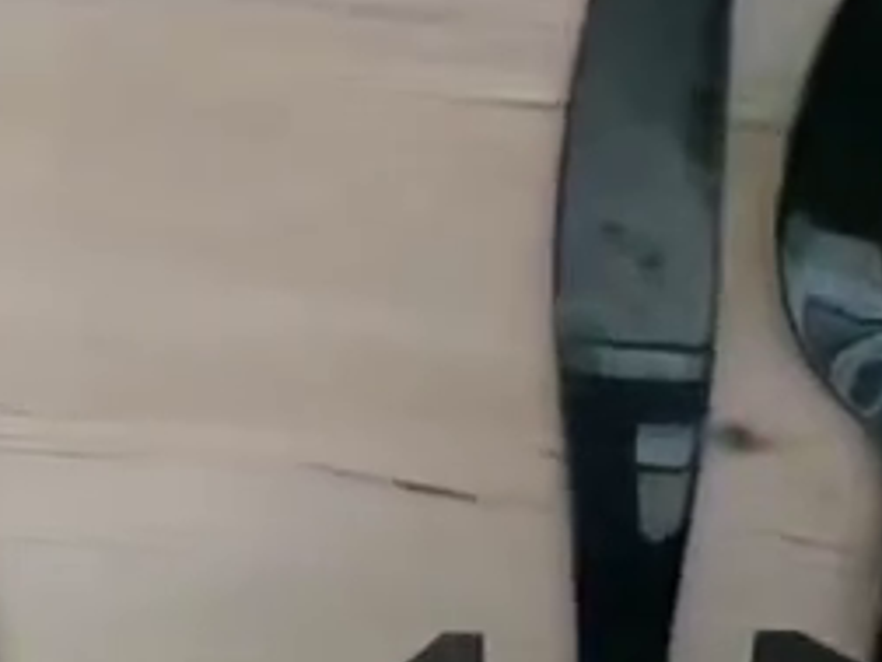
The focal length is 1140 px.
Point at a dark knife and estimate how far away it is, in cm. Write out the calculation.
Location: (642, 302)
Edge pixels: (563, 472), (696, 479)
Span in the image = sqrt((696 - 563)**2 + (479 - 472)**2) = 133 px
Physical span ~ 1.7 cm
Distance from the camera = focal length * physical span / span in the image = 1140 * 1.7 / 133 = 14.6 cm
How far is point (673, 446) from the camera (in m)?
0.142
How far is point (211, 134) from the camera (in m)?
0.142
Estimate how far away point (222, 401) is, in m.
0.142
